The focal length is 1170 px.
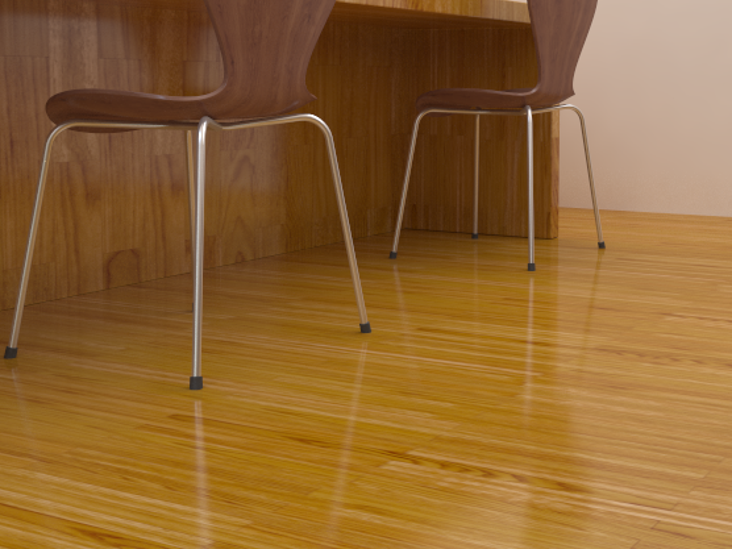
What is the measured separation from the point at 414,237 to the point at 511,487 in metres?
1.94

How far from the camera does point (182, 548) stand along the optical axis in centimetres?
106

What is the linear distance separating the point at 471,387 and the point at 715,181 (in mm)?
2217

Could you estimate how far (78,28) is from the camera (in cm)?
224

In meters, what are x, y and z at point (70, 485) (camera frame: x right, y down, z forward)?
(-0.30, 0.21, 1.23)

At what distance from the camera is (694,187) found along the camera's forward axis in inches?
141

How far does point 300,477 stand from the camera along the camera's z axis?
4.06 feet

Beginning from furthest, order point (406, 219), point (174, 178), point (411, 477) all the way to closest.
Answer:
point (406, 219)
point (174, 178)
point (411, 477)

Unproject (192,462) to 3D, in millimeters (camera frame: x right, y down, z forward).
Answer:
(-183, 200, 1294)

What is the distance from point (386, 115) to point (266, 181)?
1.77 ft

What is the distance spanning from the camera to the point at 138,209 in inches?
95.2

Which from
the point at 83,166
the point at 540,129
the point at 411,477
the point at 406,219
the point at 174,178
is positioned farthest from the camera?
the point at 406,219

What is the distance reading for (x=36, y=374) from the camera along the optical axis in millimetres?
1693

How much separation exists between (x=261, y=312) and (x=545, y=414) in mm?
787

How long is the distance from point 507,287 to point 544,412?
2.93ft

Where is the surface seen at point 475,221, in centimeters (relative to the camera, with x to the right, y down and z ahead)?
(29, -14, 305)

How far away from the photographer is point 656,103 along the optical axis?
11.8 feet

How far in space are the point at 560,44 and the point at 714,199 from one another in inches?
46.0

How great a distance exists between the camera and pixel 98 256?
2339mm

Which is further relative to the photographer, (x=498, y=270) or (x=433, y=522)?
(x=498, y=270)

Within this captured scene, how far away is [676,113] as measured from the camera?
141 inches

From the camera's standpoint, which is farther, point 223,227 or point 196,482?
point 223,227
